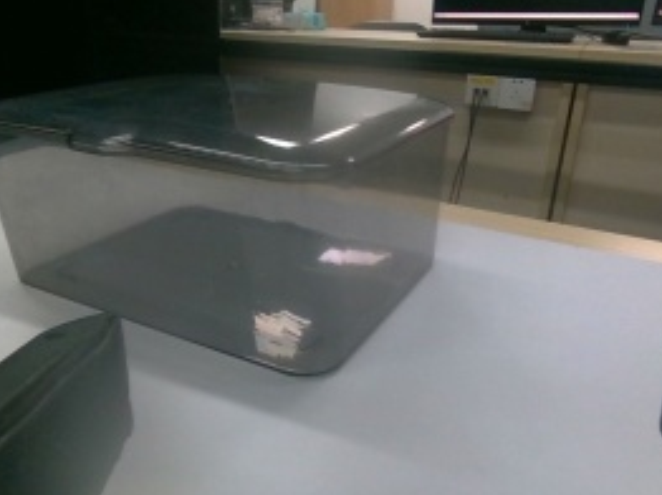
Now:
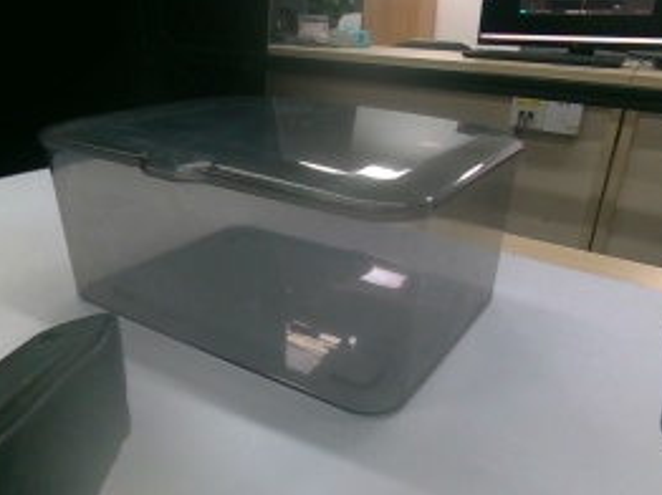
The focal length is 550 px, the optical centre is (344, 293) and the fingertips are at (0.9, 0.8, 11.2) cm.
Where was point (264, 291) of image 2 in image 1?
[199, 263]
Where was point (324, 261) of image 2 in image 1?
[255, 229]
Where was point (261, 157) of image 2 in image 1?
[188, 128]
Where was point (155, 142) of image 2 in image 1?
[81, 118]
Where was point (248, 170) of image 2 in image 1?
[173, 140]
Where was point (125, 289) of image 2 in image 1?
[67, 271]
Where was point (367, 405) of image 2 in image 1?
[304, 366]
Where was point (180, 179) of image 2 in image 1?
[107, 153]
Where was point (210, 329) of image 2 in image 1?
[151, 305]
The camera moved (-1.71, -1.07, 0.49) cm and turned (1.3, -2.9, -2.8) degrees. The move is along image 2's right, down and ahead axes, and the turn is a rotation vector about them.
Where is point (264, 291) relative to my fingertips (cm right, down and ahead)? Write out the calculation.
Match in image 1: (199, 263)
Lens distortion: small
Without the rotation = (199, 263) rotated by (-1.3, 2.9, 2.8) degrees = (230, 270)
Disparity in x = 230 - 264 = -34 px
Pixels from centre = 230 - 344 = -114 px
Depth = (focal length * move right - pixels from centre * move ahead) / disparity = (550 * (-1.71) - (-114) * 0.49) / (-34) = (-940.5 - (-55.86)) / (-34) = -884.64 / (-34) = 26.0 cm
Right of the camera = (x - centre x) * depth / focal length = (264 - 344) * 26.0 / 550 = -3.8 cm
Down from the camera = (y - centre y) * depth / focal length = (291 - 293) * 26.0 / 550 = -0.1 cm
From the fingertips = (right, down, depth) - fingertips = (-3.8, -0.1, 26.0) - (0.9, 0.8, 11.2) = (-4.7, -0.9, 14.8) cm
Between the fingers? no
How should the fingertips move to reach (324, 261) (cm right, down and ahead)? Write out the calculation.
Match in image 1: (255, 229)
Lens distortion: small
Without the rotation = (255, 229) rotated by (-1.3, 2.9, 2.8) degrees = (286, 238)
Disparity in x = 286 - 324 = -38 px
Pixels from centre = 286 - 344 = -58 px
Depth = (focal length * move right - pixels from centre * move ahead) / disparity = (550 * (-1.71) - (-58) * 0.49) / (-38) = (-940.5 - (-28.42)) / (-38) = -912.08 / (-38) = 24.0 cm
Right of the camera = (x - centre x) * depth / focal length = (324 - 344) * 24.0 / 550 = -0.9 cm
Down from the camera = (y - centre y) * depth / focal length = (261 - 293) * 24.0 / 550 = -1.4 cm
From the fingertips = (right, down, depth) - fingertips = (-0.9, -1.4, 24.0) - (0.9, 0.8, 11.2) = (-1.8, -2.2, 12.8) cm
Between the fingers? no
